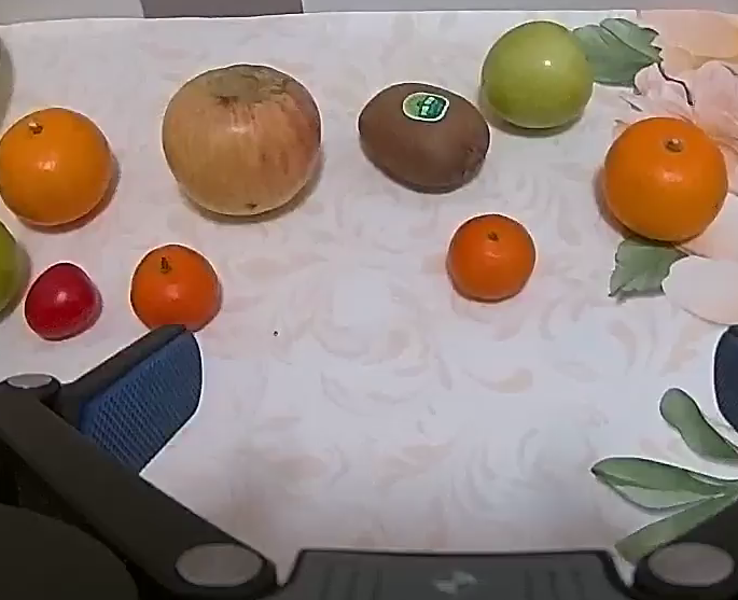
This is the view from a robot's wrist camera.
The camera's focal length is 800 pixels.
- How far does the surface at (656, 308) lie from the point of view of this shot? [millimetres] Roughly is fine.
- 341 millimeters
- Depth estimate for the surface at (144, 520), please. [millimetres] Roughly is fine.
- 69 millimeters
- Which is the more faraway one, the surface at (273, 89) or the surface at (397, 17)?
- the surface at (397, 17)
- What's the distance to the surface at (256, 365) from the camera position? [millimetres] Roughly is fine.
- 345 millimeters
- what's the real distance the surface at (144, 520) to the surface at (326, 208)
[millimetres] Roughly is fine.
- 325 millimeters
